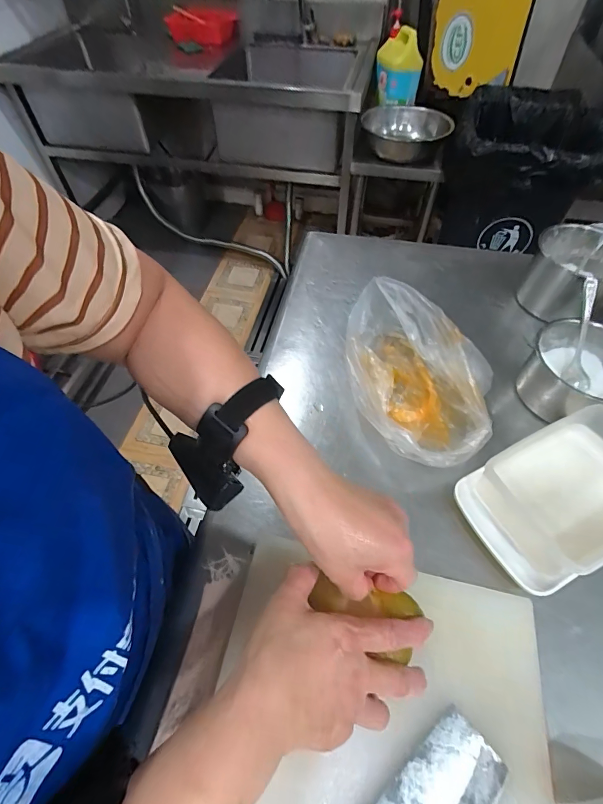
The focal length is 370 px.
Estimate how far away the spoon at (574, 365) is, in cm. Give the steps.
Opposite edges: (590, 274), (580, 390)
Real span across the view ≈ 15.5 cm
Apparent span = √((590 − 580)² + (390 − 274)²) = 116 px
Distance = focal length × real span / apparent span = 370 × 15.5 / 116 = 49.4 cm
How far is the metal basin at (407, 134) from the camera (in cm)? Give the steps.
Opposite edges: (360, 123), (454, 127)
Real span across the view ≈ 33.5 cm
Apparent span = √((454 − 360)² + (127 − 123)²) = 94 px
Distance = focal length × real span / apparent span = 370 × 33.5 / 94 = 131.9 cm
